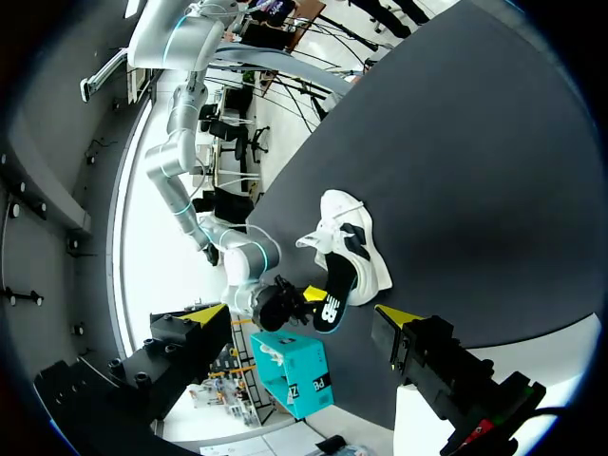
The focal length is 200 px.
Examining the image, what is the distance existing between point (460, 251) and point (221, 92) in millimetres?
5243

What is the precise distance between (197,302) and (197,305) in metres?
0.154

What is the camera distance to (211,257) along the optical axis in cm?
280.3

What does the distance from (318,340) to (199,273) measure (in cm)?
297.0

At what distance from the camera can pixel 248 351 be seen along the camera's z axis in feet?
9.934

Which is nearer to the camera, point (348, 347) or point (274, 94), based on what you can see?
point (348, 347)

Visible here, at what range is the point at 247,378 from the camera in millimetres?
2823

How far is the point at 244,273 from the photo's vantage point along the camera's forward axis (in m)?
0.514

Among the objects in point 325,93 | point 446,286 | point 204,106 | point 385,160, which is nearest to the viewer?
point 446,286

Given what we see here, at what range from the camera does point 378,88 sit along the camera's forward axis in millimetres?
376

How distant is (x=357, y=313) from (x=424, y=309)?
19.6 cm

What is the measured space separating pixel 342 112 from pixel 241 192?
350.5 cm

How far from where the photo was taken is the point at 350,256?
392mm

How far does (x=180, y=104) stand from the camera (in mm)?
530

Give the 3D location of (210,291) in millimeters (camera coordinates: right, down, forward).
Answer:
(-1523, 968, 2998)

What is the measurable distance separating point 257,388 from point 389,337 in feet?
13.248

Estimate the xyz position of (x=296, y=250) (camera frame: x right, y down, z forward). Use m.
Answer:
(-0.019, 0.065, 0.746)

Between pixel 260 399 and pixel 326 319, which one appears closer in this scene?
pixel 326 319

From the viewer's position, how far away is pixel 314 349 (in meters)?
0.595

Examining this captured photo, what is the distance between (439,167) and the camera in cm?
29.1

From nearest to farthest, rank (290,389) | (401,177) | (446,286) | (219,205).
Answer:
(446,286) → (401,177) → (290,389) → (219,205)

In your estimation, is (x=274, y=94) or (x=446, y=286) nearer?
(x=446, y=286)

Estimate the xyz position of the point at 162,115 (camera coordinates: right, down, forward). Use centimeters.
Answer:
(-325.5, -275.4, 324.5)
